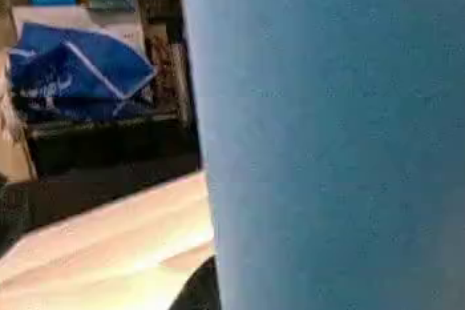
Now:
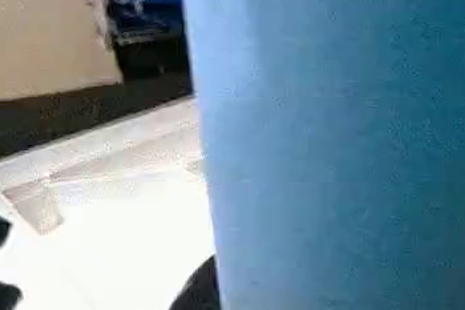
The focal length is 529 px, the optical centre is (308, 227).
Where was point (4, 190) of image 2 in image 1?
out of view
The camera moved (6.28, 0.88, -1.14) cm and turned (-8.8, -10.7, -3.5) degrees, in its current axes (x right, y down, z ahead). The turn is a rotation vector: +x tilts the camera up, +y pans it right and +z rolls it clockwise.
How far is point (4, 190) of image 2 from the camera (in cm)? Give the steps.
Match in image 1: out of view, so can't triangulate
Depth by eye ≈ 42.2 cm
